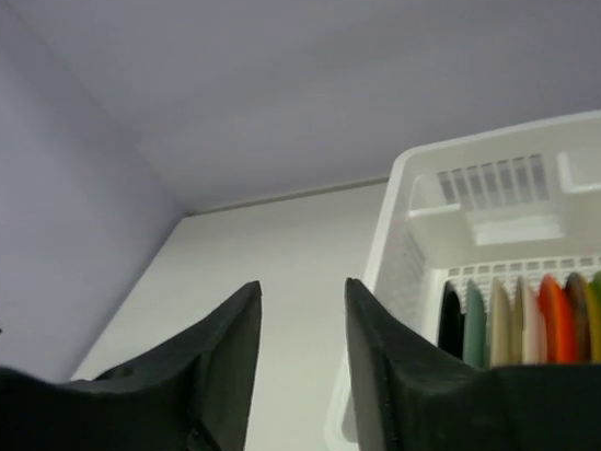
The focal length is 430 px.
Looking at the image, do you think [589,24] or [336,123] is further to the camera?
[336,123]

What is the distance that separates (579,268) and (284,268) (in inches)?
18.37

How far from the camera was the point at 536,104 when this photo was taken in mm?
675

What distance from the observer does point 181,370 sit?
7.3cm

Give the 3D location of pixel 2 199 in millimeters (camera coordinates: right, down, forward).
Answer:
(-554, -48, 821)

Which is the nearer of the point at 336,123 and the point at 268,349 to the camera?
the point at 268,349

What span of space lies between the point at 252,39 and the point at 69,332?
0.681 metres

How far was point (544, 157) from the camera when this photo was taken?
532 mm

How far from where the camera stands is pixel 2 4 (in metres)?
0.862

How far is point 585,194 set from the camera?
468 mm

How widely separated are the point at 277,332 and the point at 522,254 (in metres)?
0.374

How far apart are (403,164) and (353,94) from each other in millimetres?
243

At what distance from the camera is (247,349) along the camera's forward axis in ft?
0.397

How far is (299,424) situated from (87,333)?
591 millimetres

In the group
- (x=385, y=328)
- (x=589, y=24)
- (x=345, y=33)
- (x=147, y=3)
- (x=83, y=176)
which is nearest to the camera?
(x=385, y=328)

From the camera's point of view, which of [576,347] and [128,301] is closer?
[576,347]

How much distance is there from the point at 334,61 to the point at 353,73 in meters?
0.038

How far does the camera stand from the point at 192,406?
72 mm

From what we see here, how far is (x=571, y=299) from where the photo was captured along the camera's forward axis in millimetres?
338

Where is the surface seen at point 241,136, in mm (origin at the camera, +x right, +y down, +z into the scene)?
(-125, -190, 932)

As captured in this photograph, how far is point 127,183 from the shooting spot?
3.440ft

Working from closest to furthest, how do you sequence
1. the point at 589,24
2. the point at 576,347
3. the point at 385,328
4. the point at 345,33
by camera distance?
the point at 385,328 → the point at 576,347 → the point at 589,24 → the point at 345,33

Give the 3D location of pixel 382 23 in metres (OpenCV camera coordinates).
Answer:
(0.129, -0.316, 0.673)
